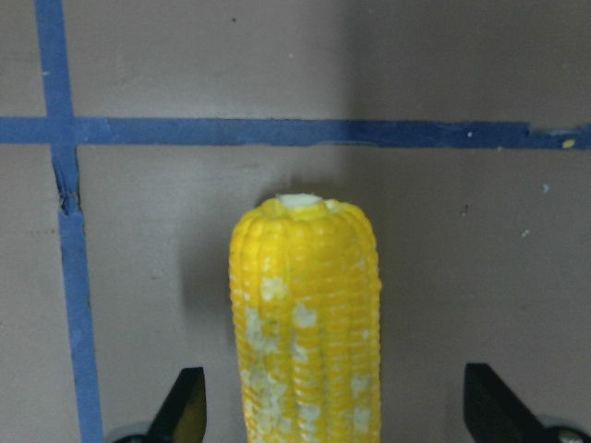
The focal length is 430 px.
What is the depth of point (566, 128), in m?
0.161
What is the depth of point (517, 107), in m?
0.159
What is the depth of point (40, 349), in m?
0.179
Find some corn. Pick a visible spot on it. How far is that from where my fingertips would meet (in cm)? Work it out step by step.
Where the fingertips would meet: at (331, 376), depth ≈ 16.0 cm
Corn: at (305, 281), depth ≈ 12.5 cm
Ahead = object depth - fingertip depth = 12.5 - 16.0 = -3.5 cm
Right of the fingertips ≈ -1.0 cm
Down from the fingertips ≈ -4.0 cm
Distance = sqrt(ahead^2 + right^2 + down^2) = sqrt((-3.5)^2 + (-1.0)^2 + (-4.0)^2) = 5.4 cm
